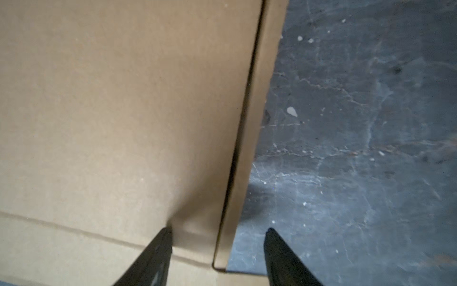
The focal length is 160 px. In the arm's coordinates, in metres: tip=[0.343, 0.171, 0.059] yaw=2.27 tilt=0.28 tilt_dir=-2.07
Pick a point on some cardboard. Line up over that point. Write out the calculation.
Cardboard: pixel (124, 78)
Where the gripper would land: (218, 226)
Gap right in the image ≈ -0.044 m
Gap up in the image ≈ 0.083 m
Image right, in the arm's axes = (cos(yaw), sin(yaw)) = (cos(2.27), sin(2.27)) = (-0.644, 0.765)
Image up, in the arm's axes = (-sin(yaw), cos(yaw)) = (-0.765, -0.644)
Move = gap right · image right + gap up · image up = -0.044 · (-0.644, 0.765) + 0.083 · (-0.765, -0.644) = (-0.035, -0.087) m
Target = tip + move = (0.343, 0.171) + (-0.035, -0.087) = (0.308, 0.084) m
Distance to move = √((-0.035)² + (-0.087)²) = 0.094 m
Lined up to begin with (within 0.02 m)? 0.094 ≥ 0.02, so no
